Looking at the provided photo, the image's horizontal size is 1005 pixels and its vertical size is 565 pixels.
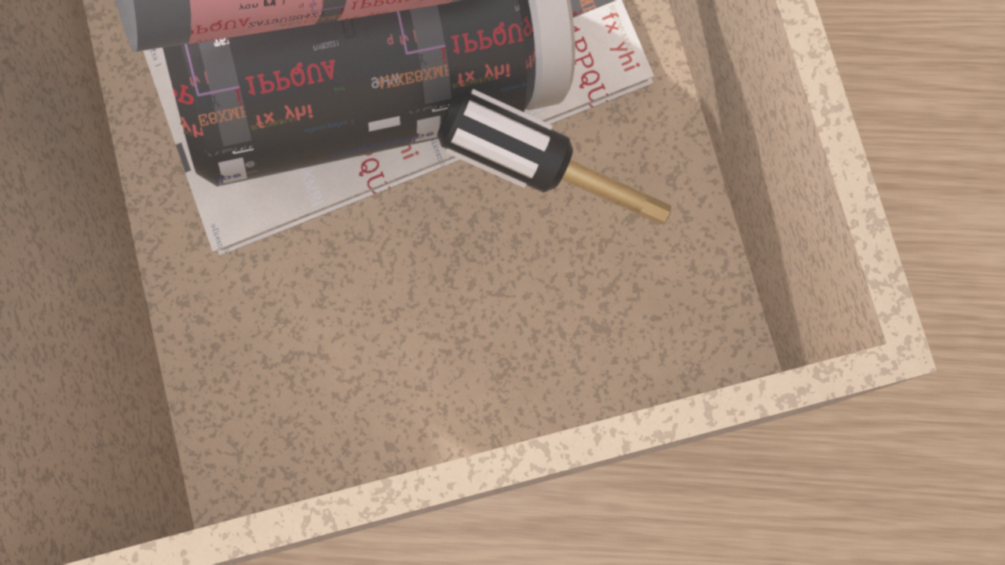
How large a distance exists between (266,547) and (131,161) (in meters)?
0.249

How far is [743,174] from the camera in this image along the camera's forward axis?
1.426 feet

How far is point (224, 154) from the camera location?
40.5 centimetres

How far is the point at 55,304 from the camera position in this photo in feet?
1.324

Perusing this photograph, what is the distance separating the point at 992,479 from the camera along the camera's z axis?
0.457 meters

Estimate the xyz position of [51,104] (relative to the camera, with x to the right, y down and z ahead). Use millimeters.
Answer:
(-169, -67, 449)

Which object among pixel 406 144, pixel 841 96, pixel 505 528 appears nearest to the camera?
pixel 841 96

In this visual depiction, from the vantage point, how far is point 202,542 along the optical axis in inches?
12.13

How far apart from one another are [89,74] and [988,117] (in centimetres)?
36.9

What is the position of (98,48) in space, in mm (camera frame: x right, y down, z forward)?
(-173, -101, 513)

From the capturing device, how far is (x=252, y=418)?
482 mm

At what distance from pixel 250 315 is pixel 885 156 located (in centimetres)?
26.4

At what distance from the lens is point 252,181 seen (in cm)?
48.8

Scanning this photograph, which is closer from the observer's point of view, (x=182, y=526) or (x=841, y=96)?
(x=841, y=96)

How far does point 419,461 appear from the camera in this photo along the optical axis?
47.3 cm

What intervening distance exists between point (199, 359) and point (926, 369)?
0.975ft

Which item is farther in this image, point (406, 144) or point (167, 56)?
point (406, 144)

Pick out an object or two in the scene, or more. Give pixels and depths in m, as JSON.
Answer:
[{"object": "screwdriver", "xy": [530, 153], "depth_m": 0.405}]
